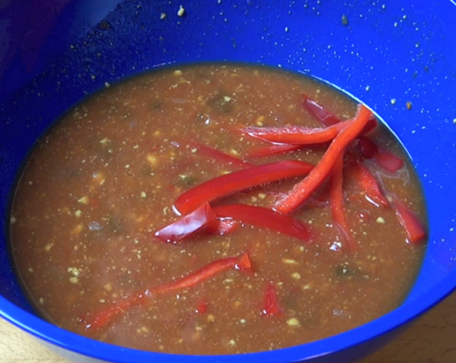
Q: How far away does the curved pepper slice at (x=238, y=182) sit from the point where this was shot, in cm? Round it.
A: It's 43 centimeters away.
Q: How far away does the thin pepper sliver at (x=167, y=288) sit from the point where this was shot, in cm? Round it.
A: It's 40 centimeters away.
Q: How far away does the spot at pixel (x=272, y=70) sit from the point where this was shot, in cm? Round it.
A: It's 50 centimeters away.
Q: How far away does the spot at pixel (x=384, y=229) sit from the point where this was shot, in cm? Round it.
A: It's 42 centimeters away.
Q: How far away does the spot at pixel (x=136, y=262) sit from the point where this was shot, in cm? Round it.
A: It's 41 centimeters away.
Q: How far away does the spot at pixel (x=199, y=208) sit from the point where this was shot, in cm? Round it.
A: It's 41 centimeters away.
